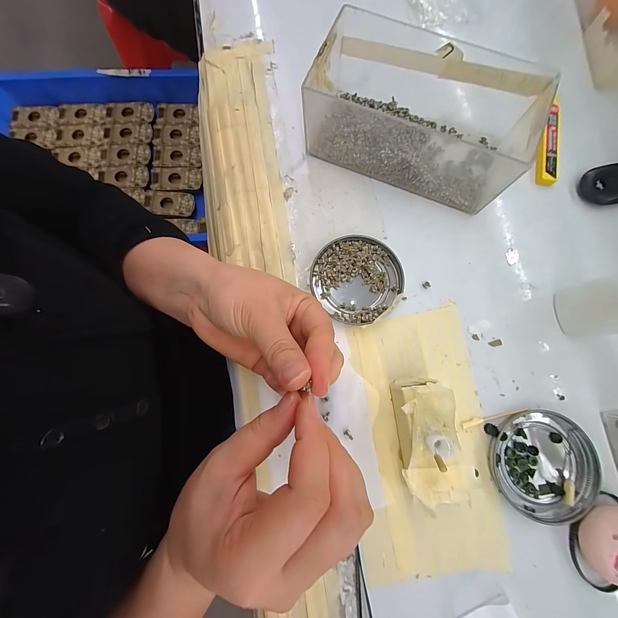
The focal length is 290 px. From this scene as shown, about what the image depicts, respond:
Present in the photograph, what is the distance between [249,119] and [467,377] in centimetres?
31.7

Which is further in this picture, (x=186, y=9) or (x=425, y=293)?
(x=186, y=9)

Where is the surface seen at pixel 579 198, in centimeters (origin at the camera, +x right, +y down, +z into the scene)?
(25.9, -10.5, 27.8)

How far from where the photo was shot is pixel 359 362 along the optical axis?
24.8cm

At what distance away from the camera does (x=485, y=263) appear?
26.5 cm

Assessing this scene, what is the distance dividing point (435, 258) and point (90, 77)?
77.0 centimetres

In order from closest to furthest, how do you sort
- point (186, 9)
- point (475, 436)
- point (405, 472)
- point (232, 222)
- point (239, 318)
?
point (239, 318), point (405, 472), point (475, 436), point (232, 222), point (186, 9)

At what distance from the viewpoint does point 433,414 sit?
0.683 ft

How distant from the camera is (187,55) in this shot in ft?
2.549

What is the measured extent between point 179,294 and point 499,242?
11.05 inches

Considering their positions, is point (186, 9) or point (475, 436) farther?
point (186, 9)

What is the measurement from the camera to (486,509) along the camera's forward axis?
0.225m

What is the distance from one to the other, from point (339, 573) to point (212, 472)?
151 millimetres

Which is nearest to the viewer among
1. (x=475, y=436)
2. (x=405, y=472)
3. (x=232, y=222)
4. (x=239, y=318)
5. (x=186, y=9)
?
(x=239, y=318)

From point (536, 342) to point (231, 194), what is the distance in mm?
301

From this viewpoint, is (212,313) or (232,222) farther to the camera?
(232,222)

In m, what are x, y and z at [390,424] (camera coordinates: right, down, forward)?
(0.066, 0.094, 0.237)

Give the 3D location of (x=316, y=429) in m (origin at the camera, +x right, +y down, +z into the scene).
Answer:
(0.004, 0.056, 0.136)

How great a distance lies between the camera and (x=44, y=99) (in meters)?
0.613

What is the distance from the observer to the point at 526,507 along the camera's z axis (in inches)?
8.88

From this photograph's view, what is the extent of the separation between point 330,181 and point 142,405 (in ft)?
0.816

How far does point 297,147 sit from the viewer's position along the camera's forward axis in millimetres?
291

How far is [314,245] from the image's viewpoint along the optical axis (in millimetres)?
270
